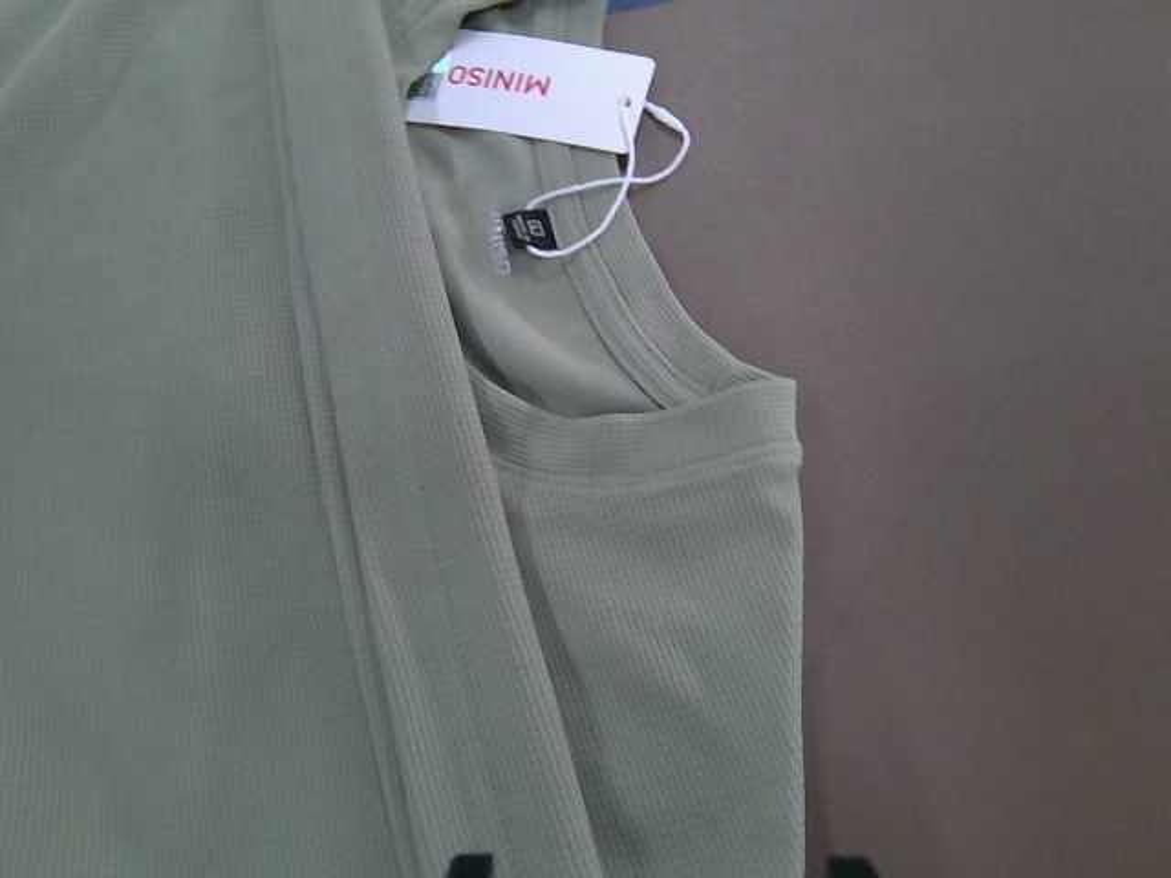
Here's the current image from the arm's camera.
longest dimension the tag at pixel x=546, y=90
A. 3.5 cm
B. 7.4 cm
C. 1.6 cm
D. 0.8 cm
B.
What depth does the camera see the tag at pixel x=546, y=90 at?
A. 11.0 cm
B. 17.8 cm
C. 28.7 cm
C.
